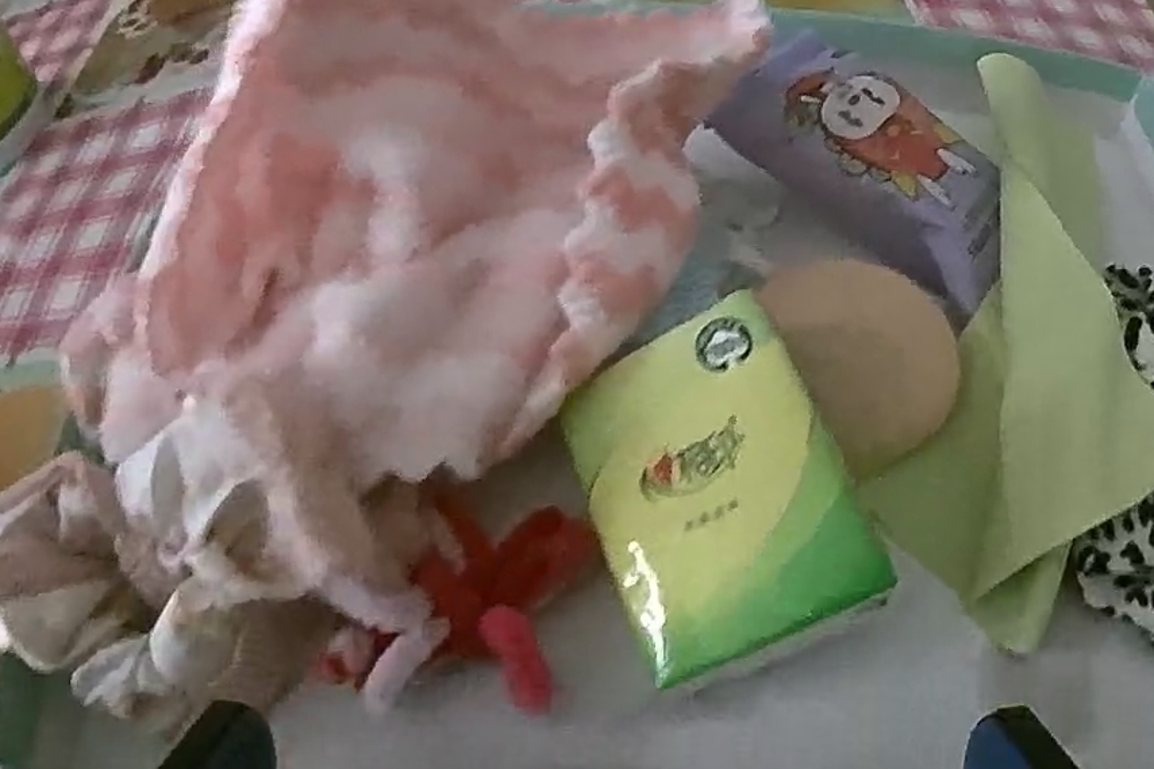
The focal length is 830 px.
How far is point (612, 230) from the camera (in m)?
0.15
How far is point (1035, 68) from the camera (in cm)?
21.7
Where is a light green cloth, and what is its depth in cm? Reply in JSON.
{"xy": [1045, 379], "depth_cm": 15.7}
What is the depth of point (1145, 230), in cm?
20.6
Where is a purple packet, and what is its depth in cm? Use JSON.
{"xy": [883, 162], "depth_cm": 18.1}
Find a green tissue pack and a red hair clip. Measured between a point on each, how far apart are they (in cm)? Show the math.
Green tissue pack: pixel (720, 487), depth ≈ 14.4 cm
Red hair clip: pixel (504, 581), depth ≈ 15.3 cm
Gap across the image ≈ 4.3 cm
Depth gap = 15.3 - 14.4 = 0.9 cm
Total distance = sqrt(gap across the image^2 + depth gap^2) = sqrt(4.3^2 + 0.9^2) = 4.4 cm
